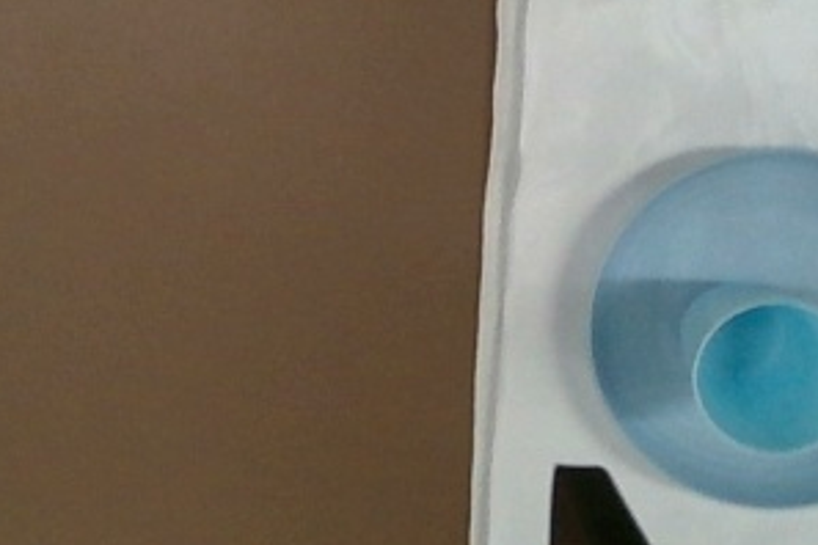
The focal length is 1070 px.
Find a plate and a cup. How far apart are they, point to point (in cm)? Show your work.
Plate: pixel (656, 276), depth ~ 59.1 cm
Cup: pixel (772, 375), depth ~ 56.4 cm
Offset in the image plane ~ 7.2 cm
Depth offset = 59.1 - 56.4 = 2.7 cm
Distance = sqrt(offset in the image plane**2 + depth offset**2) = sqrt(7.2**2 + 2.7**2) = 7.7 cm
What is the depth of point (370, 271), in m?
0.613
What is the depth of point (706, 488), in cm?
58.1
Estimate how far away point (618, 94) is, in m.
0.592
